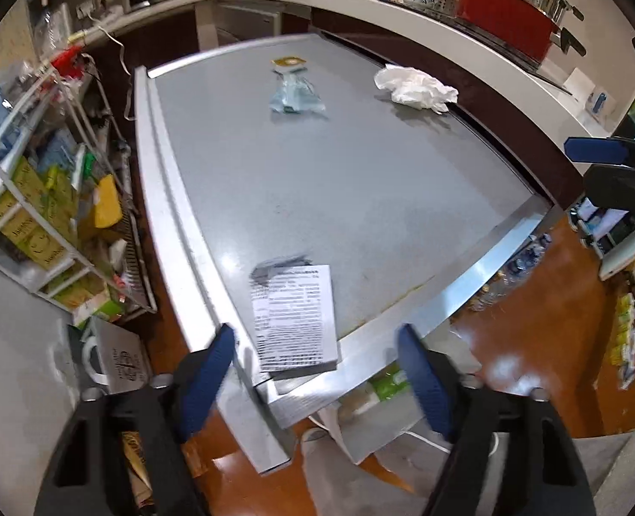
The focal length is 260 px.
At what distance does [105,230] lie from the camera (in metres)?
0.61

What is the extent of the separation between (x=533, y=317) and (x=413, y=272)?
132.3 cm

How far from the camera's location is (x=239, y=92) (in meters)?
0.27

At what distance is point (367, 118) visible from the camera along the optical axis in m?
0.26

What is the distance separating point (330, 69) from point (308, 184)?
0.26 m

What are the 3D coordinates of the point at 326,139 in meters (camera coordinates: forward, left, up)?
(0.234, -0.008, 0.113)

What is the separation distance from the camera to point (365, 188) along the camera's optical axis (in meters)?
0.21

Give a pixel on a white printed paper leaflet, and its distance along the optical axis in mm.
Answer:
[294,317], 149 mm

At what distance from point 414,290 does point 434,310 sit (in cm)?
2.0

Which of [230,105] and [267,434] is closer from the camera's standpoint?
[267,434]

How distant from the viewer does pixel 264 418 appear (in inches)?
4.39

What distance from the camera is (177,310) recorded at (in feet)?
0.43

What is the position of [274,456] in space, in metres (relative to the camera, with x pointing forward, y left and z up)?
(0.101, 0.021, -0.097)

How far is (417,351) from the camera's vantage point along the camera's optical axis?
0.09m

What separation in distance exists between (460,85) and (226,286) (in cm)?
35.6

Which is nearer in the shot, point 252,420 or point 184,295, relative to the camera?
point 252,420

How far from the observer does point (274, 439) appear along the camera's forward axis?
0.344 feet

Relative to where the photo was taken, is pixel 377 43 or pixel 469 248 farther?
pixel 377 43
